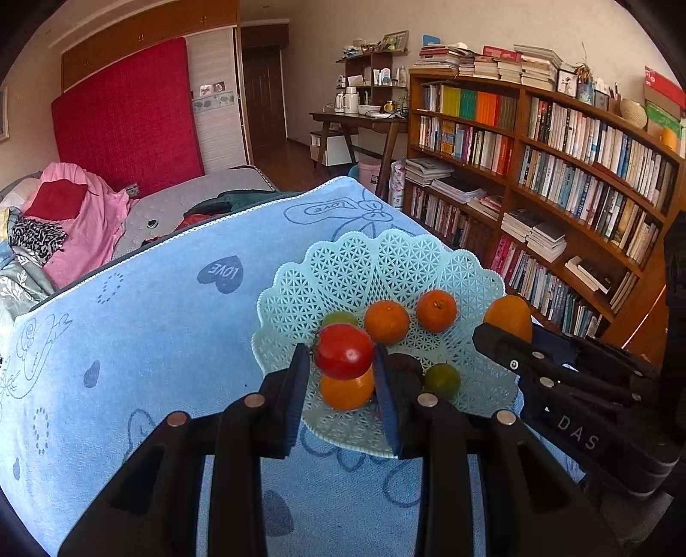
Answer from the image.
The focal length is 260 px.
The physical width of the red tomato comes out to 2.7 cm.
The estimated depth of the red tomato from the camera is 10.8 cm.
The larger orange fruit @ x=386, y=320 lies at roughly 21.3 cm from the camera.
